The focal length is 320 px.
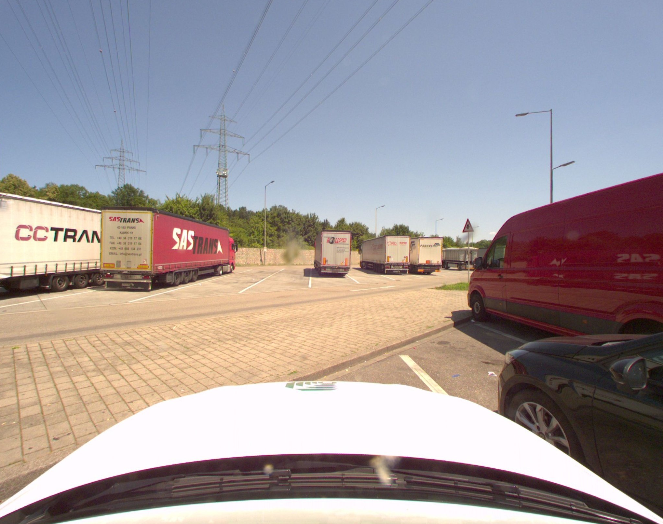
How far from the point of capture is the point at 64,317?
8153 mm

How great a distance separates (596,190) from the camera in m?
4.88

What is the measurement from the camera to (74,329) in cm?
658

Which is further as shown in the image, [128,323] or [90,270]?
[90,270]

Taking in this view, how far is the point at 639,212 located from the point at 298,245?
54.4 meters

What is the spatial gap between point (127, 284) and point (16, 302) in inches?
165

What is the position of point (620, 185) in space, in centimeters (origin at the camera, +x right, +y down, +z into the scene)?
(381, -101, 453)

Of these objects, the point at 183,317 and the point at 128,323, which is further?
the point at 183,317

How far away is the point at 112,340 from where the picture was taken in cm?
521

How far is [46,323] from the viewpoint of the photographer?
7373mm

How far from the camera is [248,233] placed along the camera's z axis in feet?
168

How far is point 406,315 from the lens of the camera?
8488 mm

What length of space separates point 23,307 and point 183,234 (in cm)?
863

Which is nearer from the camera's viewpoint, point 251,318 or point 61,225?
point 251,318

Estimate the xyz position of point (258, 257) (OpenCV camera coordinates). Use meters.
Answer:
(-11.40, -0.67, 47.52)

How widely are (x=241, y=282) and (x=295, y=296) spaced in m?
7.76

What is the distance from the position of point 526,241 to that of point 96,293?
54.8ft

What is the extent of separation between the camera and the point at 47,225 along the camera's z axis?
12788 millimetres

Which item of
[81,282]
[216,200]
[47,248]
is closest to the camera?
[47,248]

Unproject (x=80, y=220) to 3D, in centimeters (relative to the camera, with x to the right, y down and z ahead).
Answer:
(-1254, -206, 1477)

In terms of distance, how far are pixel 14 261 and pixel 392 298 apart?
576 inches

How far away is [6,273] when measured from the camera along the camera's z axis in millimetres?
11031

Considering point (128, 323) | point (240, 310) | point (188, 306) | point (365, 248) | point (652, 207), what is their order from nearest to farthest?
point (652, 207) → point (128, 323) → point (240, 310) → point (188, 306) → point (365, 248)
